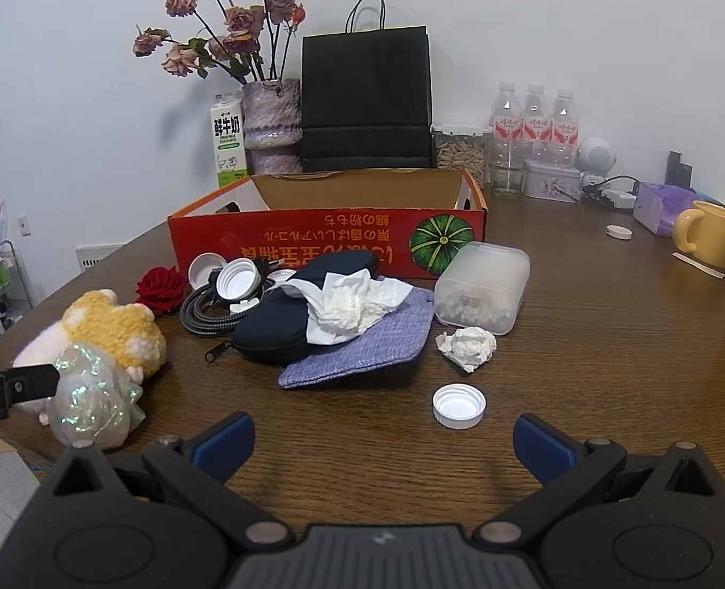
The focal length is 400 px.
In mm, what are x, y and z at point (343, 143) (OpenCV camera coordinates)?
(-40, -297, 745)

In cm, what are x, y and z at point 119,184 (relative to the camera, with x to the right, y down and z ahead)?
(-75.2, -34.9, 103.0)

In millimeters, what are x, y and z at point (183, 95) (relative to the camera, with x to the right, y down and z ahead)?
(-471, -524, 871)

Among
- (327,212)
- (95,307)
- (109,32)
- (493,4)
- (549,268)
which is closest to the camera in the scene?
(95,307)

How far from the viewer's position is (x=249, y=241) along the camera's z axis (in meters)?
0.38

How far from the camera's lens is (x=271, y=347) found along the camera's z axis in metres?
0.25

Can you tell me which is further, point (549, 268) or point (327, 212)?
point (549, 268)

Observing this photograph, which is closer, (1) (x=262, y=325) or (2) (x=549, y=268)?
(1) (x=262, y=325)

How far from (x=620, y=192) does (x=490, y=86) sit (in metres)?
0.35

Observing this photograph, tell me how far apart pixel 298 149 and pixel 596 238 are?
23.96 inches

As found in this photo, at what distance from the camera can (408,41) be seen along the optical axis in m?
0.63

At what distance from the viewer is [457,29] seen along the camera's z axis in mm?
683

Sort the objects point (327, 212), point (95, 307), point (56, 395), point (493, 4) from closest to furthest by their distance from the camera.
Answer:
point (56, 395)
point (95, 307)
point (327, 212)
point (493, 4)

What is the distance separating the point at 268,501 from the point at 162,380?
0.14 metres

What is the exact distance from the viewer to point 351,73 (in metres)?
0.68

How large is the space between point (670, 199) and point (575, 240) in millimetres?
231

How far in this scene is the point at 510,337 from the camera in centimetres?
28.4

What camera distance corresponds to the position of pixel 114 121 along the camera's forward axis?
0.94m

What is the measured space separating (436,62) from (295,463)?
0.81 m

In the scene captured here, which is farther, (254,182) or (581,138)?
(581,138)

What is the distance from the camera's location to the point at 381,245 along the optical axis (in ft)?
1.20

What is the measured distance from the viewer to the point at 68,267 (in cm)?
124.7

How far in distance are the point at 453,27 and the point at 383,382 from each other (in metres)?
0.78
